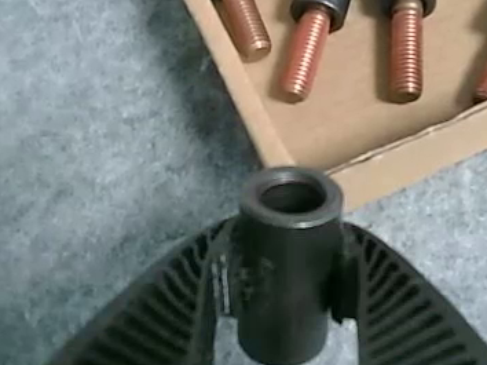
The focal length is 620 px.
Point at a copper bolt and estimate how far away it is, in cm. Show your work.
Pixel: (312, 28)
Edges: (289, 101), (320, 5)
Size in pixels = sqrt((320 - 289)**2 + (101 - 5)**2) = 101 px
Actual size ~ 3.0 cm
Distance = focal length * actual size / size in pixels = 620 * 3.0 / 101 = 18.4 cm
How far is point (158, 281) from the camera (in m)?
0.103
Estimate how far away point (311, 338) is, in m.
0.122
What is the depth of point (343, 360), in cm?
15.3
